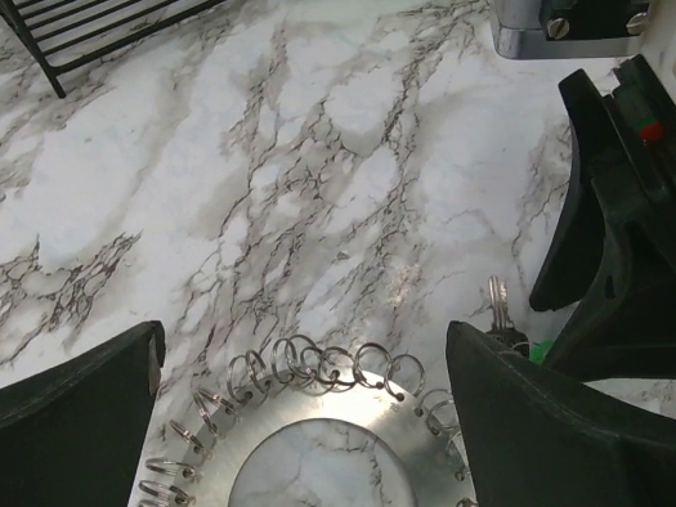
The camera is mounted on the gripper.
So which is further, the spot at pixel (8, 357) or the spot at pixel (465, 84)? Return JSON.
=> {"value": "spot at pixel (465, 84)"}
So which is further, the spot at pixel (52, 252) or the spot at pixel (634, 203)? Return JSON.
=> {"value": "spot at pixel (52, 252)"}
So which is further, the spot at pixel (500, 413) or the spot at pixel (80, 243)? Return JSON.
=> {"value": "spot at pixel (80, 243)"}
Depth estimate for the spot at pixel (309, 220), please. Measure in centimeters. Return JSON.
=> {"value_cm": 29.9}
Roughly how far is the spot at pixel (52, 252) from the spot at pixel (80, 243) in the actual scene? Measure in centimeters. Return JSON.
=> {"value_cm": 1.6}
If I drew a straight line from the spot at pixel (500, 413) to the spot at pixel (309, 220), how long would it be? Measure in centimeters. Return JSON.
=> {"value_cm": 20.6}
